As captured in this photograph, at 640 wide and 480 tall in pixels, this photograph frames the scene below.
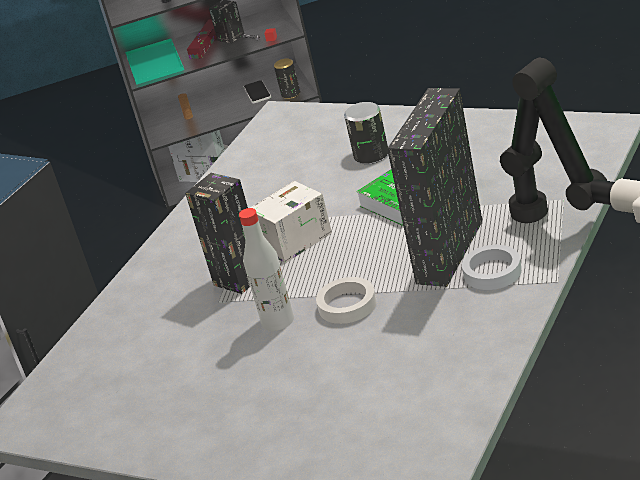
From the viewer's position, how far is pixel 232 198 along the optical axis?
2.500 m

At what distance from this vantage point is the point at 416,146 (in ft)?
7.606

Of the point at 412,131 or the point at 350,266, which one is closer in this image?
the point at 412,131

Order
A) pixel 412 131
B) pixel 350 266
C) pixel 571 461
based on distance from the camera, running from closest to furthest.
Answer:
pixel 412 131 < pixel 350 266 < pixel 571 461

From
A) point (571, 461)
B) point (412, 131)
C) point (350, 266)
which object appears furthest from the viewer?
point (571, 461)

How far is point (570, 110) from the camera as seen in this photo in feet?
15.474

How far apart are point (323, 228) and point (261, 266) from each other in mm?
305

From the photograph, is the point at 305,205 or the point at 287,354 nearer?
the point at 287,354

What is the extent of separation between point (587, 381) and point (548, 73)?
4.522 feet

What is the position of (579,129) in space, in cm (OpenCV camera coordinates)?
(52.3, -22.3, 281.4)

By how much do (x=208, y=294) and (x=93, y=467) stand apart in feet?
1.517

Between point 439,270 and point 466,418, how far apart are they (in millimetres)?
356

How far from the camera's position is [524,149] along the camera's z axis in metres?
2.491

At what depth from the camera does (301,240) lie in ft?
8.655

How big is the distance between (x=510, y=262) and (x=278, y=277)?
415mm

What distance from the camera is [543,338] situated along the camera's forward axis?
7.601 ft

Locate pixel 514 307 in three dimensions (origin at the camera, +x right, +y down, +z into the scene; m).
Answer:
(0.331, 0.115, 2.375)

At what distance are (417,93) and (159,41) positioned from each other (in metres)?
0.958

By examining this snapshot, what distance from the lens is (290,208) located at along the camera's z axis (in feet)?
8.571

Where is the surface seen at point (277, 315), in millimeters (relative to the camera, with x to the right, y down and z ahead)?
(-74, 132, 2445)

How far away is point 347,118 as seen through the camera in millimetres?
2828

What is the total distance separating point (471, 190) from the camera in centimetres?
254.2

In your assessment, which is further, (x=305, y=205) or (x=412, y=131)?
(x=305, y=205)
